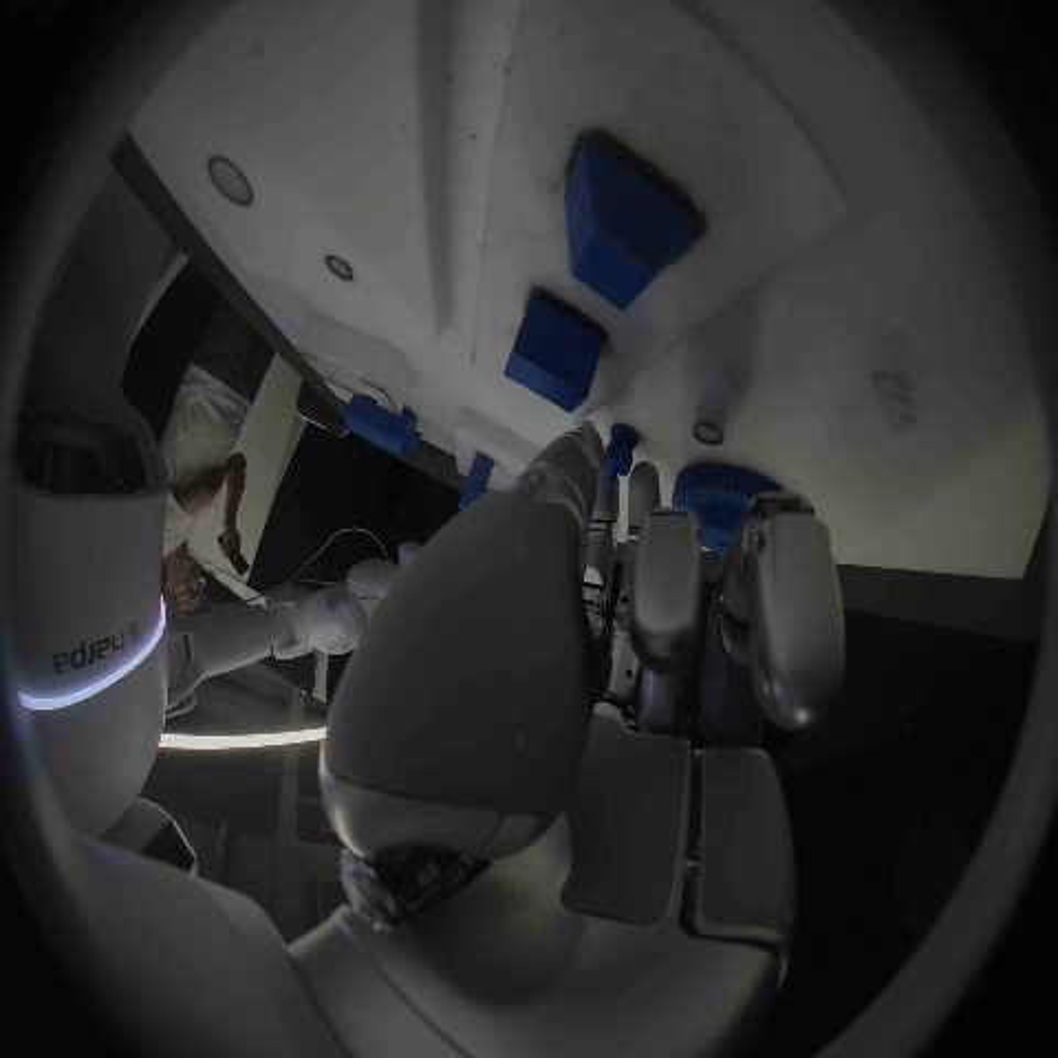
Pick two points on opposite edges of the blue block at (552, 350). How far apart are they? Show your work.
Actual size ~ 2.0 cm
Opposite edges: (518, 331), (593, 373)
Size in pixels = sqrt((593 - 518)**2 + (373 - 331)**2) = 86 px
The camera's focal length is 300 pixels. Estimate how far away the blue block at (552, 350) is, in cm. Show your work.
Distance = focal length * actual size / size in pixels = 300 * 2.0 / 86 = 7.0 cm
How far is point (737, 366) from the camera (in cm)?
6.7
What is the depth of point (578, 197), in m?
0.03
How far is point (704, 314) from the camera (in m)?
0.05
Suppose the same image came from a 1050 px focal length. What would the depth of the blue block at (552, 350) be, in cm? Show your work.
Distance = focal length * actual size / size in pixels = 1050 * 2.0 / 86 = 24.4 cm
